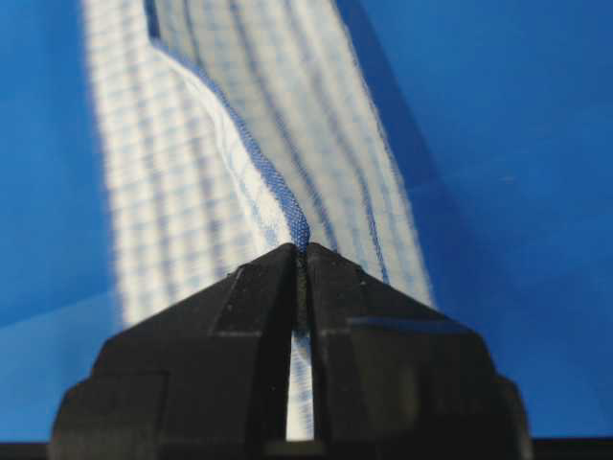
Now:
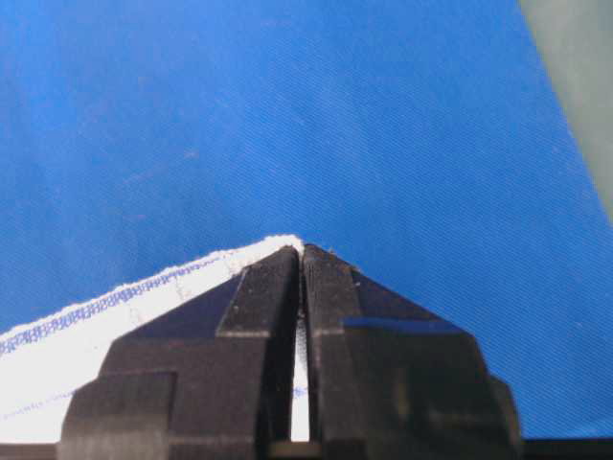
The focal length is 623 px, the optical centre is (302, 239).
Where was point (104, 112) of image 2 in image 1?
out of view
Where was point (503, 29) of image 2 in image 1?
out of view
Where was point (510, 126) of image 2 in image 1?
out of view
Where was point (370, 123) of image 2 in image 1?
out of view
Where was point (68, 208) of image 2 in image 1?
out of view
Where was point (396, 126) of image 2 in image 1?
out of view
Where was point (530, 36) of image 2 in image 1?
out of view
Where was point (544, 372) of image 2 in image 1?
out of view
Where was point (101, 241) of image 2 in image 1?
out of view
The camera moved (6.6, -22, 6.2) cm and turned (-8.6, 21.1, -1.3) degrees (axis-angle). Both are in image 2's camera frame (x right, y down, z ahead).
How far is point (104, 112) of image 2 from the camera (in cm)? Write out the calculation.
Match in image 1: out of view, so can't triangulate
Depth by eye ≈ 27.3 cm
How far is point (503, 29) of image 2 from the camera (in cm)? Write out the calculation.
Match in image 1: out of view, so can't triangulate
Depth by eye ≈ 30.0 cm
